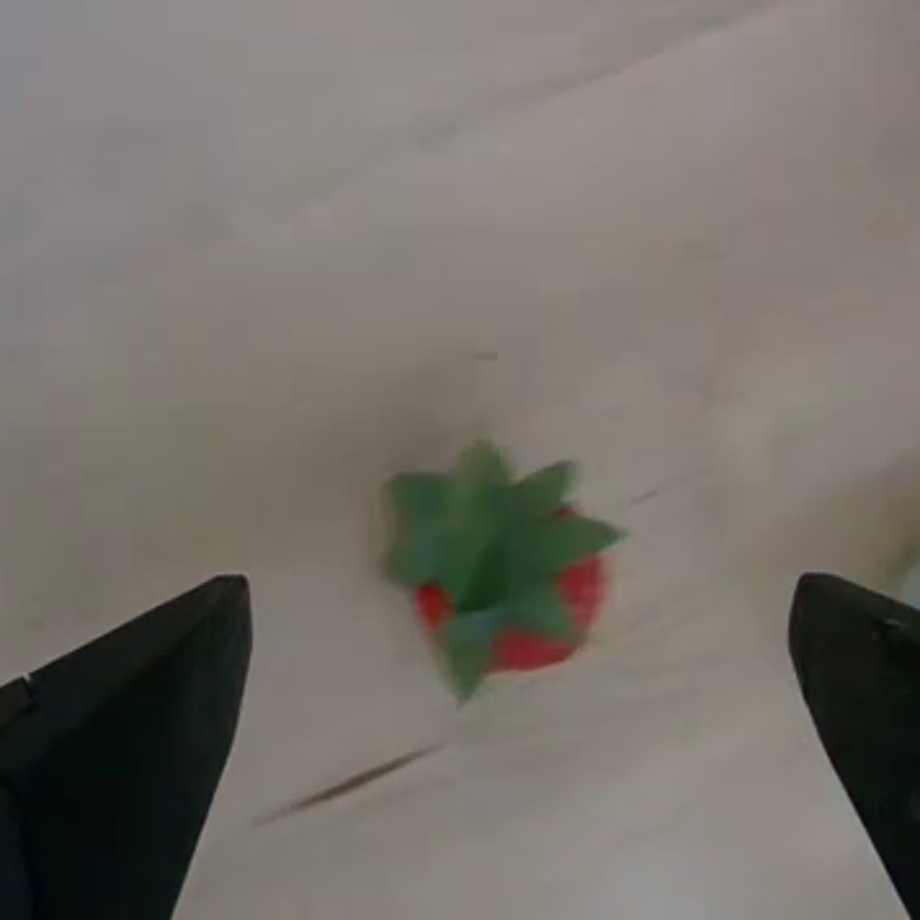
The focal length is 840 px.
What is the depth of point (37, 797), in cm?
6.1
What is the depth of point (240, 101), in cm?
13.4
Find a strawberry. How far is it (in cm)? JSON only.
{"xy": [498, 573], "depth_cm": 14.3}
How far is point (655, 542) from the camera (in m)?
0.168
